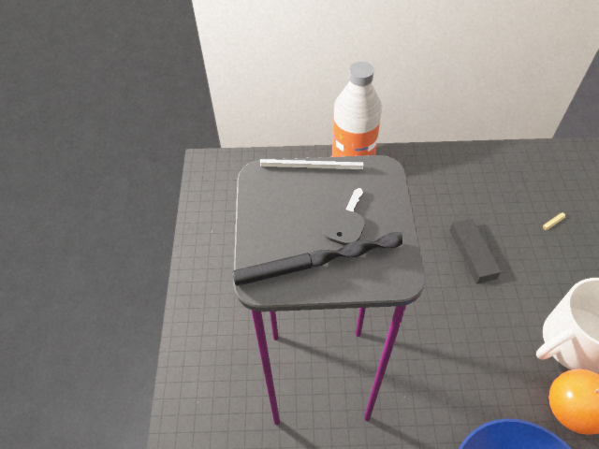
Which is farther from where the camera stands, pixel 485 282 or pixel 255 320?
pixel 485 282

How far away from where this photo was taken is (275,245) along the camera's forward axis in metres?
0.371

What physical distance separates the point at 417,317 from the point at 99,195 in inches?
54.74

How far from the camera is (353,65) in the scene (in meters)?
0.662

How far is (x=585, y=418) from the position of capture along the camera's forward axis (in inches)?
21.88

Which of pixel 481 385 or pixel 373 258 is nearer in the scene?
pixel 373 258

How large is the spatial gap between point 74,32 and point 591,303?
7.523 feet

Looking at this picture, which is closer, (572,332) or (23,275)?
(572,332)

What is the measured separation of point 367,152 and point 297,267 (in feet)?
1.376

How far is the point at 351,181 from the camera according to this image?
15.85 inches

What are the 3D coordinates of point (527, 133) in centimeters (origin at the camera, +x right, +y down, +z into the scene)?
(55.0, -22.0, 130.5)

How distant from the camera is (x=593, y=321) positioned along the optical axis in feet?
2.189

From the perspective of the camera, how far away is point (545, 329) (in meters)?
0.658

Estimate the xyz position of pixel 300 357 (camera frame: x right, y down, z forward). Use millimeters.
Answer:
(2, 160, 651)

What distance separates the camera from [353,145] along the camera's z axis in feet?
2.373

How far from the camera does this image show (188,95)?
2.061 m

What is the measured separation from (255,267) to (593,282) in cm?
46.1
